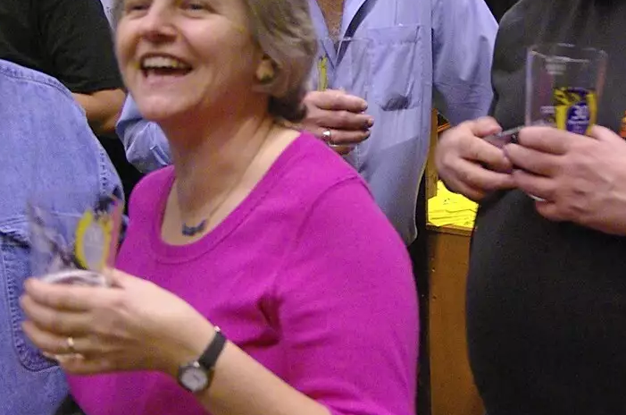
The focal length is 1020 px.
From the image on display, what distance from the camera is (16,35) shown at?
2.76 metres

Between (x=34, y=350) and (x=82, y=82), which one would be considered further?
(x=82, y=82)

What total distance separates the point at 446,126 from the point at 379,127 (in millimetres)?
1320

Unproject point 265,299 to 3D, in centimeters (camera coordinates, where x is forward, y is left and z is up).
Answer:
(125, 6, -11)

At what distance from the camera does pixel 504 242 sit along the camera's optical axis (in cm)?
162

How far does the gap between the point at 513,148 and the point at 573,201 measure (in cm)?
13

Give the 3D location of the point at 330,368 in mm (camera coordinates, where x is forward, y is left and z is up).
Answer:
(1207, -22, -190)

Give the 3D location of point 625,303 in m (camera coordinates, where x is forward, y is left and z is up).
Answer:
(1.47, -0.46, -0.14)

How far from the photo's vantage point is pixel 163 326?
1.07 m

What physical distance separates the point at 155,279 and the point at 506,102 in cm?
72

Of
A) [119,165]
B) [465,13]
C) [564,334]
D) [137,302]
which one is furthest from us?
[119,165]

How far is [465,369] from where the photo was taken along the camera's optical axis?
273cm

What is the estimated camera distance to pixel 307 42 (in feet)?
4.58

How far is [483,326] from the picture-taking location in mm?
1646

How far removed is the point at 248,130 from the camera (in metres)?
1.38

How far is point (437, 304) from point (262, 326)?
155cm

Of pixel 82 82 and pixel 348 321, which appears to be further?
pixel 82 82

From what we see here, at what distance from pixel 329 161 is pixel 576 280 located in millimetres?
439

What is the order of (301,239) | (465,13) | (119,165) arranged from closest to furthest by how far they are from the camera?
(301,239) → (465,13) → (119,165)

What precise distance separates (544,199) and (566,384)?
29 cm

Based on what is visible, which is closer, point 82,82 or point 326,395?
point 326,395

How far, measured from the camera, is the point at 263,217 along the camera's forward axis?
1.29 m

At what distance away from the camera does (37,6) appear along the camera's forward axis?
277 cm
